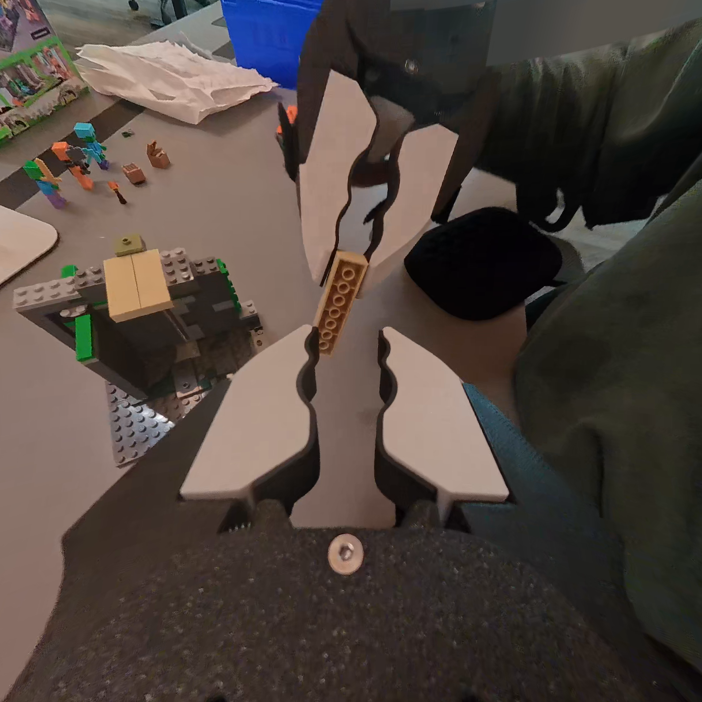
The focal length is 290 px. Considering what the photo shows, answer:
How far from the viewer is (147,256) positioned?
19.3cm

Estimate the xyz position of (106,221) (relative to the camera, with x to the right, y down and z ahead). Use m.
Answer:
(-0.269, -0.142, 0.324)

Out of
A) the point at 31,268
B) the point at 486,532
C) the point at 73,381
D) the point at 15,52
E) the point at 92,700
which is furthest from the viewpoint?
the point at 15,52

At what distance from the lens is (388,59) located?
0.129m

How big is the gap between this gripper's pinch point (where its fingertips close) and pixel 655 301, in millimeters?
198

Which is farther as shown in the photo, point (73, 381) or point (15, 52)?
point (15, 52)

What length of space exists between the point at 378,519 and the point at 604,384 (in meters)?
0.179

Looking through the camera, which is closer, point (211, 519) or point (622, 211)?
point (211, 519)

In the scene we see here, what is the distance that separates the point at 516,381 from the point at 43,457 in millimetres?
374

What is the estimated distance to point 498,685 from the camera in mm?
37

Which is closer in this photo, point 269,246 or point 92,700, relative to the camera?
point 92,700

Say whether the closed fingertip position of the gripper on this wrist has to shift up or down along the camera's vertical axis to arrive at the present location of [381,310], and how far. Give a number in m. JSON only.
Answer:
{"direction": "up", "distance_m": 0.032}

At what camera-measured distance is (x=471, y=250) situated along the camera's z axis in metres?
0.328

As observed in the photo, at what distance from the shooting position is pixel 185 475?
64 mm

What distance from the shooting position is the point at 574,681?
38 mm

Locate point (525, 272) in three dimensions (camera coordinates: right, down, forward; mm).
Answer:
(188, -84, 318)

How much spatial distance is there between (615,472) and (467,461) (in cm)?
17.6

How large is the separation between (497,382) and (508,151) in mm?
214

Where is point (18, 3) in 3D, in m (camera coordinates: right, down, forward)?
(-0.410, -0.428, 0.363)

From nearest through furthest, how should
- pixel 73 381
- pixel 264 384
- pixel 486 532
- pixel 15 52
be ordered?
1. pixel 486 532
2. pixel 264 384
3. pixel 73 381
4. pixel 15 52

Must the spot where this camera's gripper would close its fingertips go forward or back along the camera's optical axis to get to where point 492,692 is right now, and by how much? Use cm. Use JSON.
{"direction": "back", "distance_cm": 10.7}

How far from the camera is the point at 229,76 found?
0.449 meters

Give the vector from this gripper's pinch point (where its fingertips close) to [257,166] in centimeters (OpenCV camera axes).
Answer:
(-12.6, -24.1, 25.7)

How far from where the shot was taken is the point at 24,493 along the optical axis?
0.640ft

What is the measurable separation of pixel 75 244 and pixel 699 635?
53.0 cm

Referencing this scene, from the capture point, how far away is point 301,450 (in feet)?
0.232

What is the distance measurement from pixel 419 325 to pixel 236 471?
0.252 metres
